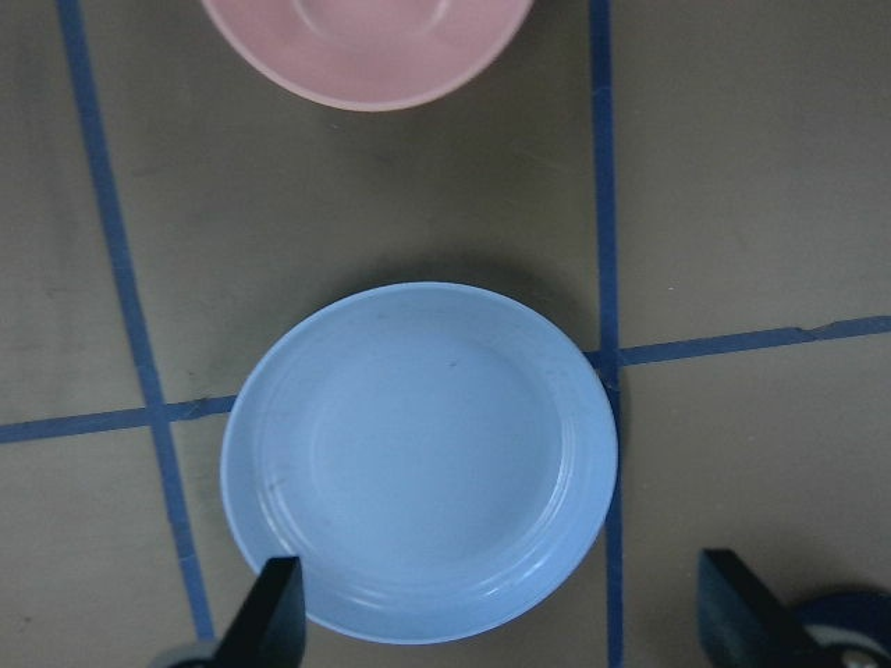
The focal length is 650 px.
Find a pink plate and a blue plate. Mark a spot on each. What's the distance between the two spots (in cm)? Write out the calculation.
Pink plate: pixel (348, 54), depth ≈ 28.0 cm
Blue plate: pixel (419, 446), depth ≈ 34.3 cm
Gap across the image ≈ 18.2 cm
Depth gap = 34.3 − 28.0 = 6.3 cm
Total distance = √(gap across the image² + depth gap²) = √(18.2² + 6.3²) = 19.3 cm
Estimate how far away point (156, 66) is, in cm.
29.0
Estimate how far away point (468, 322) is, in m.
0.322
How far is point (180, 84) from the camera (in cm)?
29.3
